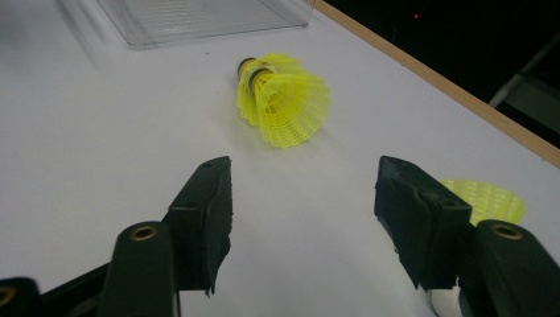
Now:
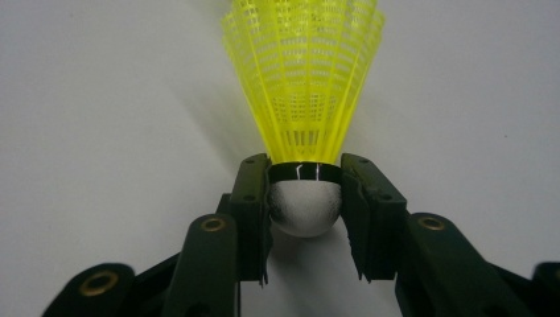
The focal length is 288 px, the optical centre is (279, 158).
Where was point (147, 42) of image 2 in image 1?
[181, 145]
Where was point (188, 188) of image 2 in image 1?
hidden
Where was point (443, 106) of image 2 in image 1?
hidden
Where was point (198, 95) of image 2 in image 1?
hidden
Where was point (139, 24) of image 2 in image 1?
[176, 131]
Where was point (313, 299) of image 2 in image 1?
out of view
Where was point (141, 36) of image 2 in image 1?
[177, 140]
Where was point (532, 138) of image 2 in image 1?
hidden
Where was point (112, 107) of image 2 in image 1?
[156, 191]
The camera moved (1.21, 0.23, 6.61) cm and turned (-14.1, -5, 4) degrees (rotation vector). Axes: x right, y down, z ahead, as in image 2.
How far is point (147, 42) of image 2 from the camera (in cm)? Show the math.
Same point in image 1: (181, 145)
Lens distortion: small
Corrected for the turn = (181, 145) rotated by (14.1, 5, -4) degrees = (202, 79)
Parallax in x = 202 - 147 = 55 px
Pixels from centre = 202 - 279 = -77 px
Depth = (focal length * move right - pixels from centre * move ahead) / parallax = (288 * 1.21 - (-77) * 6.61) / 55 = (348.48 - (-508.97)) / 55 = 857.45 / 55 = 15.6 cm
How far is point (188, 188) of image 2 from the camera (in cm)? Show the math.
Same point in image 1: hidden, so can't triangulate
Depth by eye: about 11.8 cm
